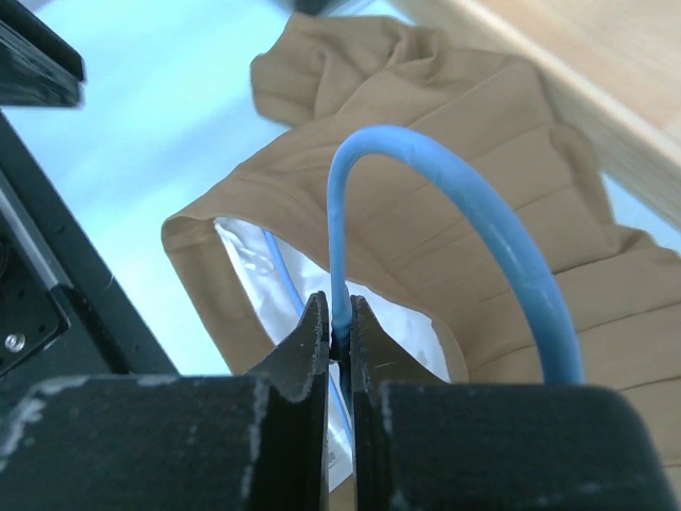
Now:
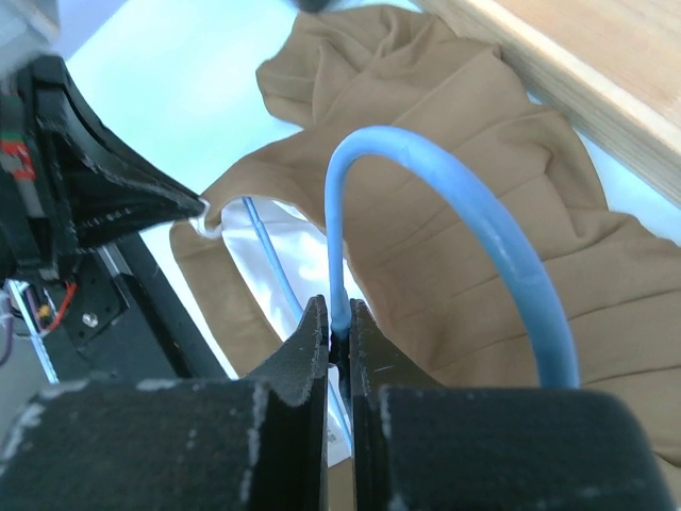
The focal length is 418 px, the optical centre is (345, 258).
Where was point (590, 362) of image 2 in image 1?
[620, 380]
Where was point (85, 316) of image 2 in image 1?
[10, 338]
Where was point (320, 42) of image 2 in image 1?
[318, 45]
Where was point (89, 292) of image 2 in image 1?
[16, 307]
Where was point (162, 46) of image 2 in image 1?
[127, 32]
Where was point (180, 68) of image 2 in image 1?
[149, 57]
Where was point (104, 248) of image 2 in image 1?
[38, 253]
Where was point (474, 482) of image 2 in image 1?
on the gripper
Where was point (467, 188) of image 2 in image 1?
moved
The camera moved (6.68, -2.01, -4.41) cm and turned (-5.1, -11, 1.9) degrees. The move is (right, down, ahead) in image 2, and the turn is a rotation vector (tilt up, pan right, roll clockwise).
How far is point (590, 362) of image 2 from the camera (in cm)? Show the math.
Match in image 1: (620, 380)
Lens distortion: small
Corrected for the turn = (620, 380) rotated by (5.1, 11, -1.9) degrees = (749, 345)
Disparity in x = 749 - 590 = 159 px
Pixels from centre = 749 - 345 = 404 px
Depth = (focal length * move right - pixels from centre * move ahead) / disparity = (418 * 6.68 - 404 * (-4.41)) / 159 = (2792.24 - (-1781.64)) / 159 = 4573.88 / 159 = 28.8 cm
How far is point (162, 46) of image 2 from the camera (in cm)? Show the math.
Match in image 1: (127, 32)
Lens distortion: small
Corrected for the turn = (127, 32) rotated by (5.1, 11, -1.9) degrees = (205, 8)
Disparity in x = 205 - 162 = 43 px
Pixels from centre = 205 - 345 = -140 px
Depth = (focal length * move right - pixels from centre * move ahead) / disparity = (418 * 6.68 - (-140) * (-4.41)) / 43 = (2792.24 - 617.4) / 43 = 2174.84 / 43 = 50.6 cm
